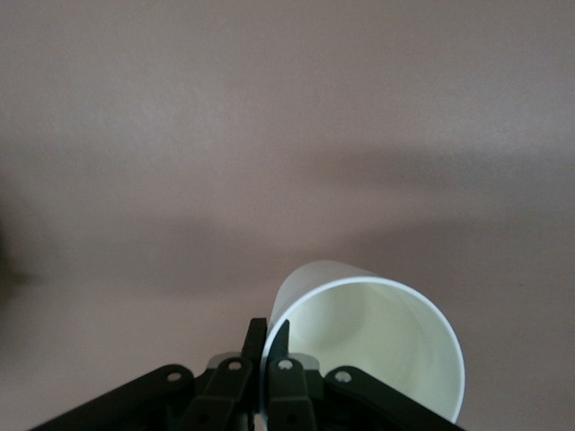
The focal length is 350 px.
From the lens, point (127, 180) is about 30.2 cm away.
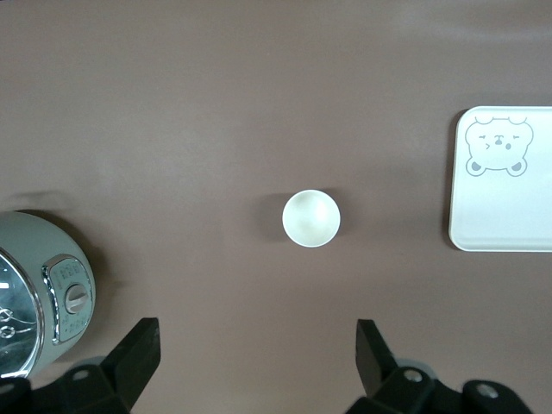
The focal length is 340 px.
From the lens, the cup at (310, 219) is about 48.6 cm away.
